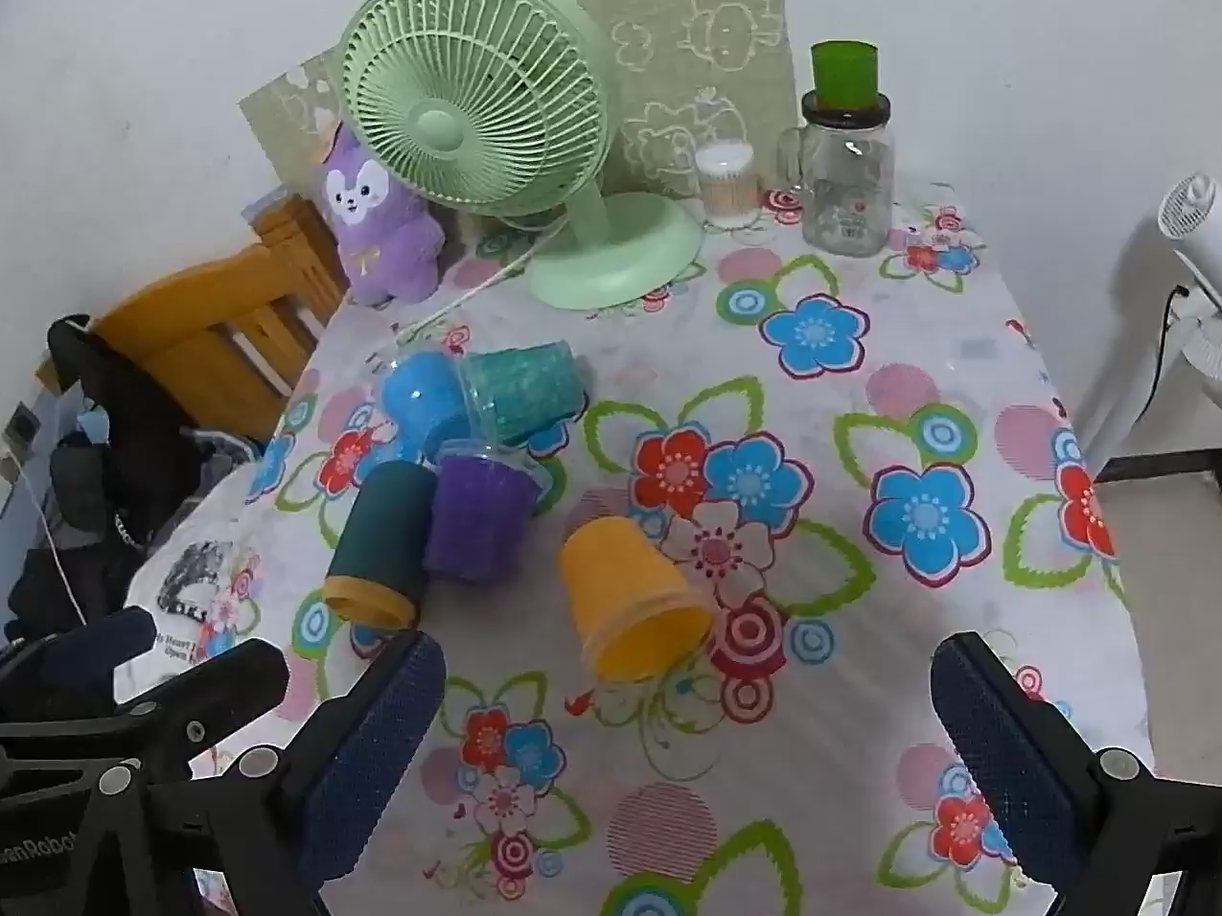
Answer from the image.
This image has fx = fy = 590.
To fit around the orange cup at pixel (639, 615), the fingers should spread 6 centimeters.
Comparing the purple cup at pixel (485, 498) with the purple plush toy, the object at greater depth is the purple plush toy.
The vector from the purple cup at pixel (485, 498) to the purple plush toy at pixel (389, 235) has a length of 36 centimeters.
